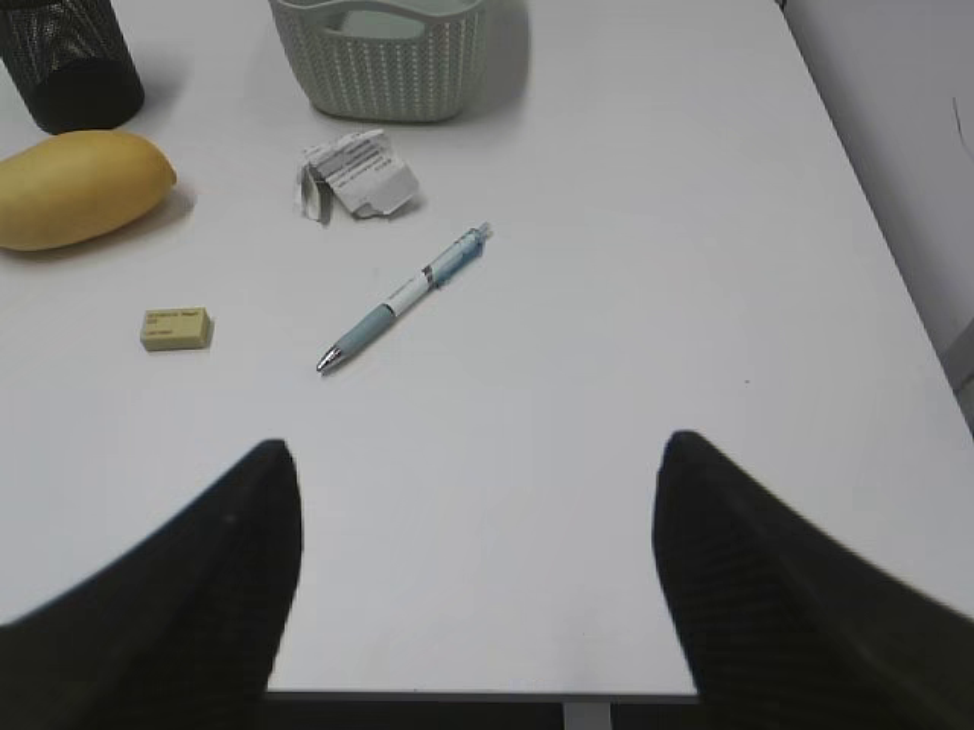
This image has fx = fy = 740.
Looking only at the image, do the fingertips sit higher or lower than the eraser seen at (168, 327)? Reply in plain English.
The fingertips are lower in the image.
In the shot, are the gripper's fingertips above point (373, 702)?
Yes.
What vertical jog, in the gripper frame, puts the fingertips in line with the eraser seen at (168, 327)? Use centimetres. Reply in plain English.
The up/down offset of the eraser seen at (168, 327) from the tool axis, in gripper coordinates, is 8.9 centimeters down.
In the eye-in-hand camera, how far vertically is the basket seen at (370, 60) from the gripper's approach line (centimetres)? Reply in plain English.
In the gripper frame, the basket seen at (370, 60)'s up/down displacement from the approach line is 3.6 centimeters up.
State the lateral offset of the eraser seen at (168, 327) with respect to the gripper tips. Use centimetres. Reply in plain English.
The lateral shift required before the jaws line up with the eraser seen at (168, 327) is 16.4 centimeters left.
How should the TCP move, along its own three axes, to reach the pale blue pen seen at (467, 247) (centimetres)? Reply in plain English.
Using the gripper's own axes, the move from the fingertips to the pale blue pen seen at (467, 247) is 0.3 centimeters left, 6.3 centimeters down and 33.4 centimeters forward.
